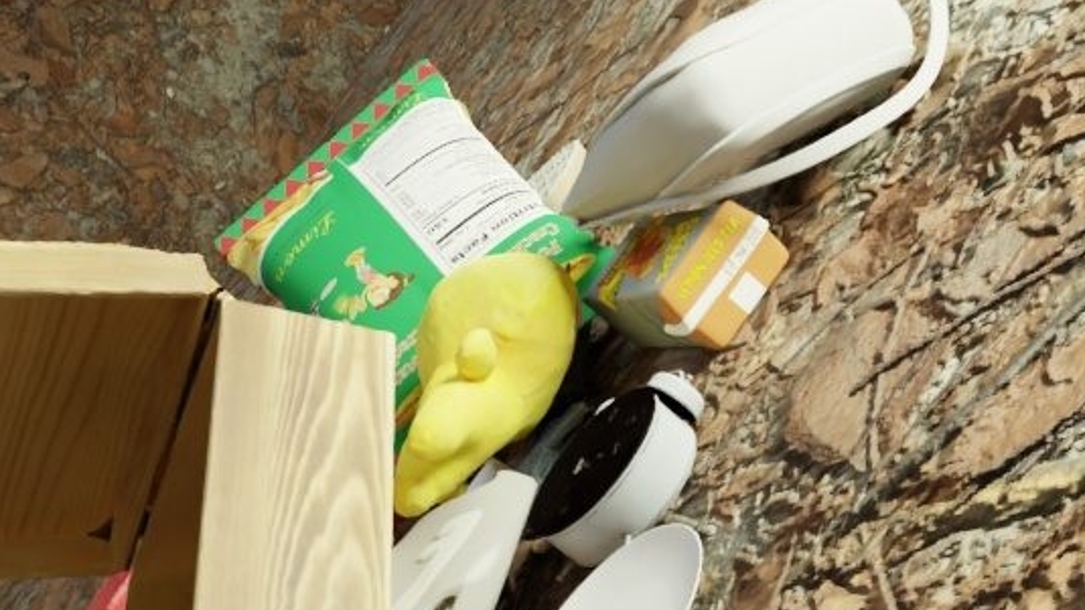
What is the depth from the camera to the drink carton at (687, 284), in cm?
105.0
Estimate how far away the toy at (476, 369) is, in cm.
107.8
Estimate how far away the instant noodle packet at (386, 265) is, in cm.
123.0
